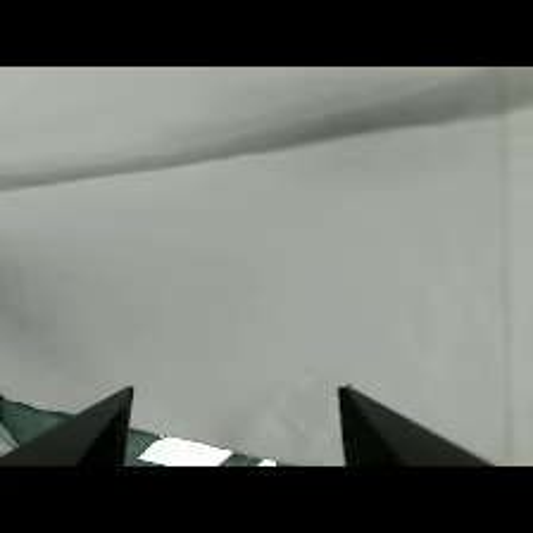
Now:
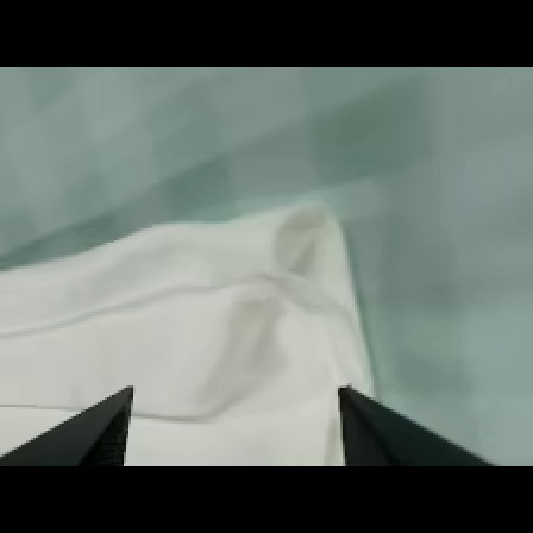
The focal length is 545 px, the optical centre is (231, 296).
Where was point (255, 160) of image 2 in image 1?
out of view
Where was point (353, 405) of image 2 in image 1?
on the gripper
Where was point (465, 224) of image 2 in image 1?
out of view
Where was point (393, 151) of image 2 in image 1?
out of view
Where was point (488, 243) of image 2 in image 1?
out of view
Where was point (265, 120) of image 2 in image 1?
out of view
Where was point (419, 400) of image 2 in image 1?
out of view
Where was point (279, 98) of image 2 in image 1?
out of view
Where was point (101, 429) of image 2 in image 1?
on the gripper
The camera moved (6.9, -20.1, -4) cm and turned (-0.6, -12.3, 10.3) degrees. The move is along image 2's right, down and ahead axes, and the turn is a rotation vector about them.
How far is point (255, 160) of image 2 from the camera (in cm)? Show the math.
Match in image 1: out of view, so can't triangulate
Depth by eye ≈ 21.0 cm
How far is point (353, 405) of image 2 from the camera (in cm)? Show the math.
Match in image 1: it moves with the camera, so can't triangulate
Depth by eye ≈ 17.8 cm
